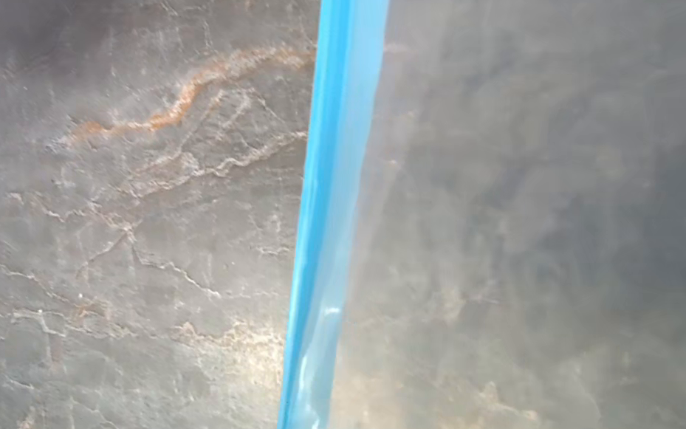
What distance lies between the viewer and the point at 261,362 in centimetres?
20.6

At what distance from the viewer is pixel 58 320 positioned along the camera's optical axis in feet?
0.813

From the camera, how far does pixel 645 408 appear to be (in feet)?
0.532

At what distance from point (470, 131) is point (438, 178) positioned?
0.059 ft

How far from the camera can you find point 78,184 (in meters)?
0.238

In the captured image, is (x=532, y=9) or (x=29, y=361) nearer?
(x=532, y=9)

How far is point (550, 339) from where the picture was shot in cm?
16.9

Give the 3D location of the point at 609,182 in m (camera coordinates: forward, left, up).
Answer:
(0.161, -0.078, 0.010)

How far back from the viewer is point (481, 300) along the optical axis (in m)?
0.176

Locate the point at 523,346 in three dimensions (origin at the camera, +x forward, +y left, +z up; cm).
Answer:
(17.2, -5.6, -3.9)

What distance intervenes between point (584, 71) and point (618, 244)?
0.050 m

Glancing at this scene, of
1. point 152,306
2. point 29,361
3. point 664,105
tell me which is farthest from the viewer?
point 29,361

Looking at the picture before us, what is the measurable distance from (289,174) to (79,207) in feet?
0.399

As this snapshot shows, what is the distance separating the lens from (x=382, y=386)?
18.9 centimetres

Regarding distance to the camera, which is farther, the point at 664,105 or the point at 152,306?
the point at 152,306

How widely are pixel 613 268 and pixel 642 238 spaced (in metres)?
0.011

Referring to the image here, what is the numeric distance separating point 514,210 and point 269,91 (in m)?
0.100

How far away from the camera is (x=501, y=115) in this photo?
17.0 centimetres

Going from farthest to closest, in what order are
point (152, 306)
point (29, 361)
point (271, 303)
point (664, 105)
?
point (29, 361)
point (152, 306)
point (271, 303)
point (664, 105)

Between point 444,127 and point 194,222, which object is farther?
point 194,222

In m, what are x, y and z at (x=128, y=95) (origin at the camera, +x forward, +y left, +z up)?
(0.224, 0.103, 0.053)

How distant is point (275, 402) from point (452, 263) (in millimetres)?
89

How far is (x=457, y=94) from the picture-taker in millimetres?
174
